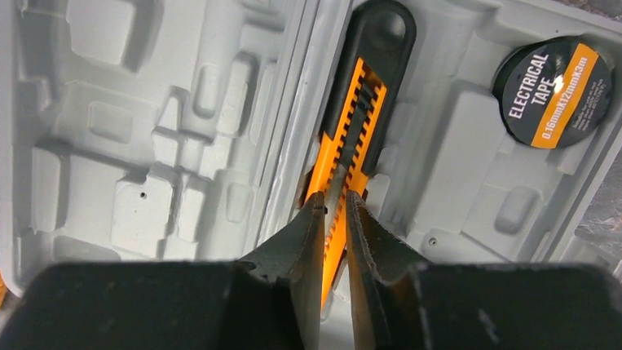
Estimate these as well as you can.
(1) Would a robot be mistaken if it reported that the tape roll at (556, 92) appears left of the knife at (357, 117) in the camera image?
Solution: Yes.
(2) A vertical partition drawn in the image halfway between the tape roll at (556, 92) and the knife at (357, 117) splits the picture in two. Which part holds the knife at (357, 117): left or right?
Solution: Left.
